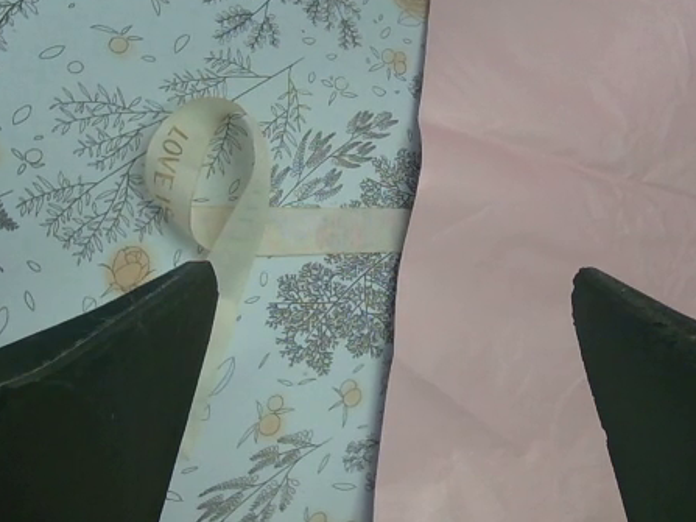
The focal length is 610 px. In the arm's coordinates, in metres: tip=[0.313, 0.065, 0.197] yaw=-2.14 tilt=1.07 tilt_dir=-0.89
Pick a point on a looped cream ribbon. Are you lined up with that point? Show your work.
Looped cream ribbon: at (242, 231)
Going straight down, the gripper lands at: (220, 274)
Gap right in the picture ≈ 0.007 m
Gap up in the picture ≈ 0.021 m
Picture right, in the arm's axes = (cos(yaw), sin(yaw)) = (cos(-2.14), sin(-2.14)) = (-0.539, -0.842)
Picture up, in the arm's axes = (-sin(yaw), cos(yaw)) = (0.842, -0.539)
Move = gap right × picture right + gap up × picture up = 0.007 × (-0.539, -0.842) + 0.021 × (0.842, -0.539) = (0.014, -0.017) m
Goal = tip + move = (0.313, 0.065) + (0.014, -0.017) = (0.327, 0.048) m
Length of the move = √(0.014² + (-0.017)²) = 0.022 m
Lined up (within 0.02 m)? 0.022 ≥ 0.02, so no
